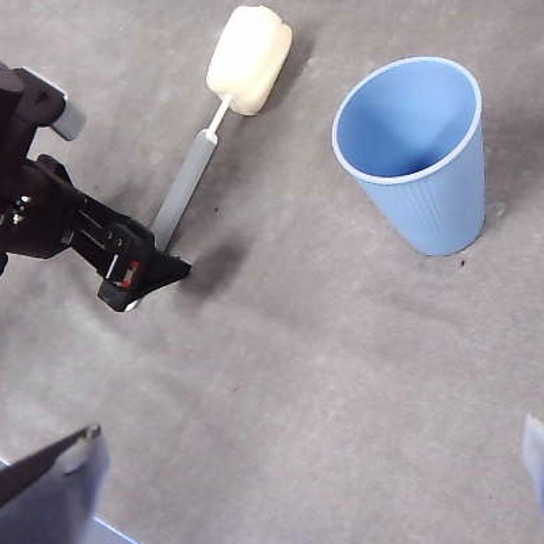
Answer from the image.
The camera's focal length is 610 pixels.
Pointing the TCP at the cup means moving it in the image up.
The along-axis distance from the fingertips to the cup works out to 11 inches.
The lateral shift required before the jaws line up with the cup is 2 inches to the right.
